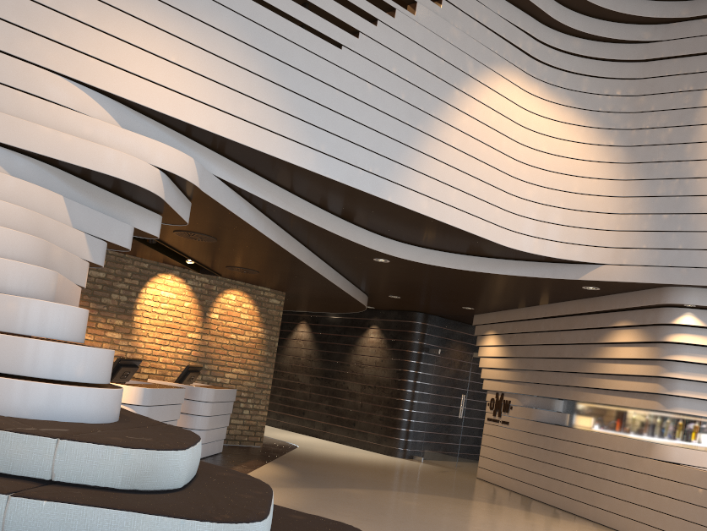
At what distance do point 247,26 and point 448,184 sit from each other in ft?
8.04

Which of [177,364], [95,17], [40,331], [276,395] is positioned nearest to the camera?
[40,331]

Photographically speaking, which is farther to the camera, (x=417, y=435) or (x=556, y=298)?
(x=417, y=435)

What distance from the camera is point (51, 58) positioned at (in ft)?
15.6

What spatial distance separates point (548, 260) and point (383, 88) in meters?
2.86

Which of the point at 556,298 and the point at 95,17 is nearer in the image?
the point at 95,17

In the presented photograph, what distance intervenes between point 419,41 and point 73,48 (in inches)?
126

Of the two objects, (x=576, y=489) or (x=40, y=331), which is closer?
(x=40, y=331)

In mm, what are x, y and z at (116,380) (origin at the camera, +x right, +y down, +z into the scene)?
(-2462, 1185, 7643)

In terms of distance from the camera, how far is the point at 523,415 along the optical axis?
10869 mm

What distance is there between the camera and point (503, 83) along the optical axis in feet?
25.5

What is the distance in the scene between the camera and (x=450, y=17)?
729 cm

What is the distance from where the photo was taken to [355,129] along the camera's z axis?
21.1ft

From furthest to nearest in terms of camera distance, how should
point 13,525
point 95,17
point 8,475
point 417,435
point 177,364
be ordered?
point 417,435 > point 177,364 > point 95,17 > point 8,475 > point 13,525

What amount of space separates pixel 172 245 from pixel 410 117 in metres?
3.44

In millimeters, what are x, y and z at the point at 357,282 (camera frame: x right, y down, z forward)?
(62, 260, 11020)

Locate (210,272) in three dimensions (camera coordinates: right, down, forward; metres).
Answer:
(-2.11, 0.11, 11.09)

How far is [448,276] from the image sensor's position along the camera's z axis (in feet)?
30.2

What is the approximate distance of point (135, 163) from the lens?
16.4 feet

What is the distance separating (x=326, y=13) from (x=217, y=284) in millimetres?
5810

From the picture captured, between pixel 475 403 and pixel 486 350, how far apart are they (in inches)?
40.4

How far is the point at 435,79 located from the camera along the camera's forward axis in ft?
23.3

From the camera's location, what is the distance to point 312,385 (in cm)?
1536
